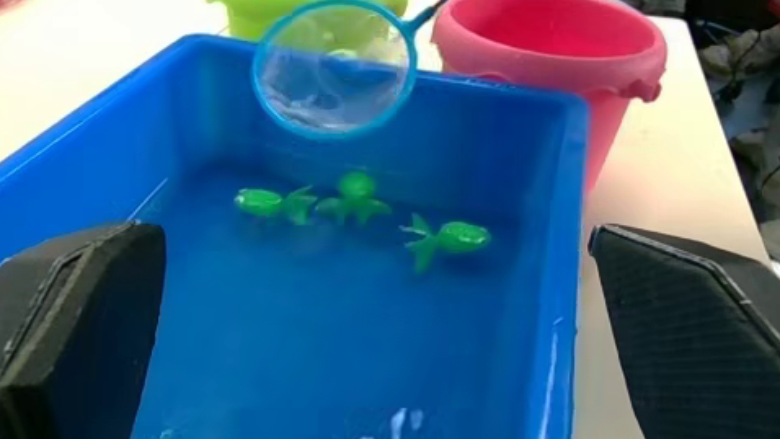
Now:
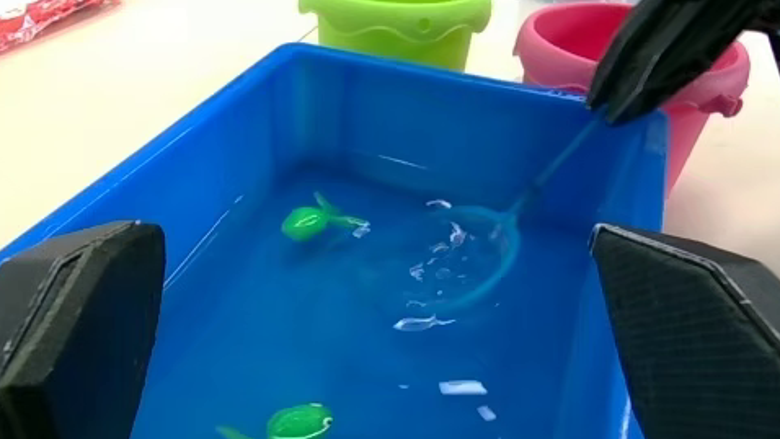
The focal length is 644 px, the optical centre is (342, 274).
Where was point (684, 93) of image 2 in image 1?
[603, 78]
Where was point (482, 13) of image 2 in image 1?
[397, 1]
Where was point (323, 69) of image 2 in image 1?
[230, 60]
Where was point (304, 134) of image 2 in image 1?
[213, 131]
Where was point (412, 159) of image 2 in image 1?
[327, 154]
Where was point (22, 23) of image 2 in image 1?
out of view
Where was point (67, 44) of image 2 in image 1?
out of view
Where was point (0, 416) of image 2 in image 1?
on the gripper
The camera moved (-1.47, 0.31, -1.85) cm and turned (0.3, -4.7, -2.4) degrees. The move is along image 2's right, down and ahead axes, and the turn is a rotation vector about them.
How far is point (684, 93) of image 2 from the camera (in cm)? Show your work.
Match in image 1: (603, 78)
Lens distortion: small
Corrected for the turn = (603, 78) rotated by (-0.3, 4.7, 2.4) degrees = (675, 87)
Shift in x = 675 - 684 = -9 px, too small to triangulate
Estimated depth: about 24.5 cm
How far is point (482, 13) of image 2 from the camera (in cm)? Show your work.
Match in image 1: (397, 1)
Lens distortion: small
Corrected for the turn = (397, 1) rotated by (-0.3, 4.7, 2.4) degrees = (462, 6)
Shift in x = 462 - 482 = -20 px
Pixels from centre = 462 - 342 = 120 px
Depth = (focal length * move right - pixels from centre * move ahead) / shift = (644 * (-1.47) - 120 * (-1.85)) / (-20) = (-946.68 - (-222)) / (-20) = -724.68 / (-20) = 36.2 cm
